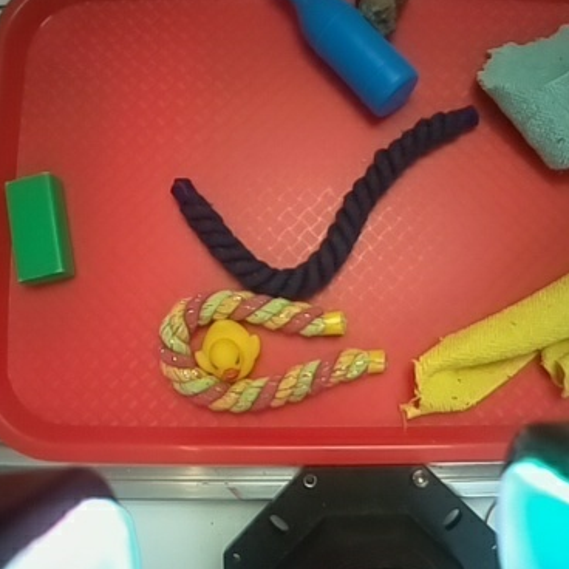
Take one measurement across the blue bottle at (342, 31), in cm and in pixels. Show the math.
True span ≈ 3.2 cm
Edge pixels: (318, 54), (361, 14)
Span in the image = √((361 - 318)² + (54 - 14)²) = 59 px
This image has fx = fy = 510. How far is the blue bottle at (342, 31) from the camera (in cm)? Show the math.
Distance = focal length · true span / span in the image = 510 · 3.2 / 59 = 27.7 cm
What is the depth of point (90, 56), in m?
0.300
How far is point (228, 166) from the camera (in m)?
0.296
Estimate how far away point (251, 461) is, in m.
0.275
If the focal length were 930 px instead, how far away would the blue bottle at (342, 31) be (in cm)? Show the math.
Distance = focal length · true span / span in the image = 930 · 3.2 / 59 = 50.4 cm
